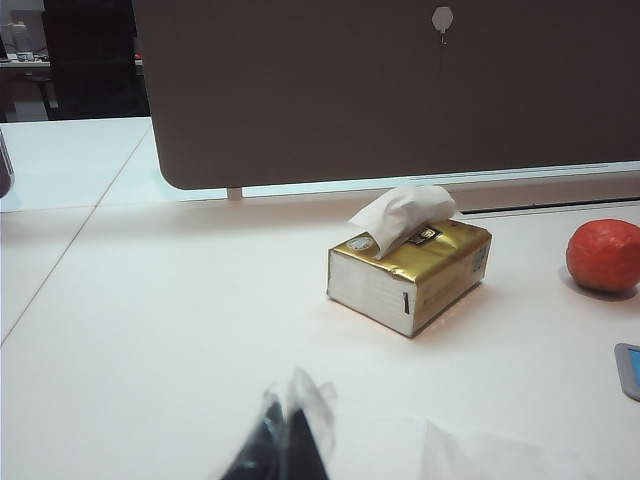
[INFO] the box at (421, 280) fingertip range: 286mm
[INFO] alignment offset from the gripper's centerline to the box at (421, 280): 82mm right, 127mm down
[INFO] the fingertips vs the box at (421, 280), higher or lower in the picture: lower
